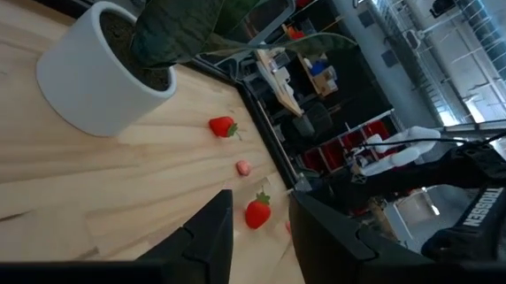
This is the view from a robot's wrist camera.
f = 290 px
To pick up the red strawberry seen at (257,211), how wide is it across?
39 mm
